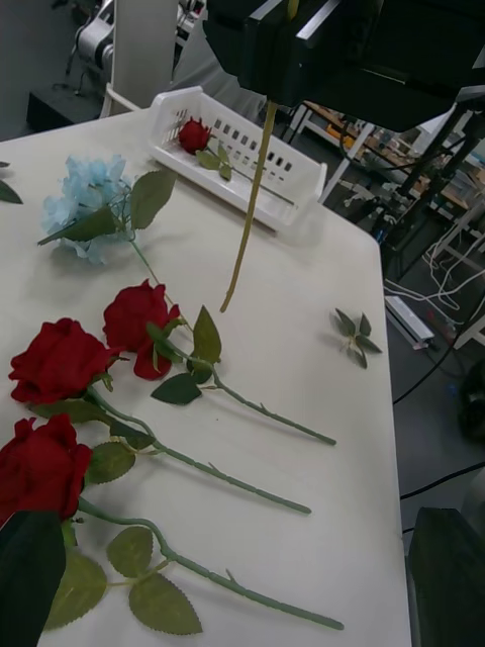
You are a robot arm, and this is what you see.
Q: Do you see a red rose anywhere? Reply YES or NO.
A: YES
